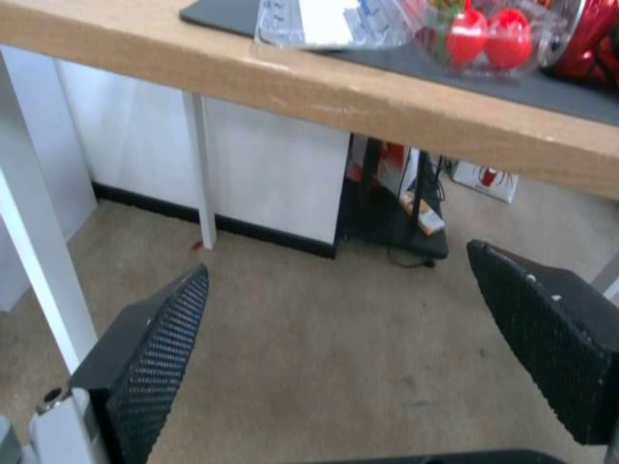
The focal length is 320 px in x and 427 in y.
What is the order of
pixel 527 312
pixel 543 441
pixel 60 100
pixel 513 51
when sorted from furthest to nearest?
pixel 60 100 → pixel 543 441 → pixel 513 51 → pixel 527 312

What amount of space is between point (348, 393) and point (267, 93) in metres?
0.78

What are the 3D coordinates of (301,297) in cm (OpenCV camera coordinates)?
(-3.2, 14.2, 102.8)

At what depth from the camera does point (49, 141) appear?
0.92 meters

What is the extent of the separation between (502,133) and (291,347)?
0.81m

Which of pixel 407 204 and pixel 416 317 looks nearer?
pixel 416 317

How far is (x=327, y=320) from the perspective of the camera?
0.99 metres

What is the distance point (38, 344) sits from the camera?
0.82 metres

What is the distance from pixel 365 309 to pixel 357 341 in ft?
0.35

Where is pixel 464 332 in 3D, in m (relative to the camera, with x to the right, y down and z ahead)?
(0.508, 0.229, 1.034)

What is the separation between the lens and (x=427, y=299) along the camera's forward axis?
110.1cm

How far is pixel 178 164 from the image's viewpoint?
1.06m

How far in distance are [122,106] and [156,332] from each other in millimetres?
1097

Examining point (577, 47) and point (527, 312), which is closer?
point (527, 312)

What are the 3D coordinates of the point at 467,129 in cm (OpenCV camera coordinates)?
(9.1, -4.9, 18.2)

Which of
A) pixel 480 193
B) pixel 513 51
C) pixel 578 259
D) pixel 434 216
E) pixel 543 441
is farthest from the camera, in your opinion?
pixel 480 193

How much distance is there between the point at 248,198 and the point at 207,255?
0.21m

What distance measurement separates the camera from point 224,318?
94.0cm

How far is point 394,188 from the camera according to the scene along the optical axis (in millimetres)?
1243

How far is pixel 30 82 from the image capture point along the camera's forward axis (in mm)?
840

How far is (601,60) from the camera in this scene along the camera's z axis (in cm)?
22.0

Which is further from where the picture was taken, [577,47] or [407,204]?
[407,204]

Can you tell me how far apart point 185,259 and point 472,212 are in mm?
1260
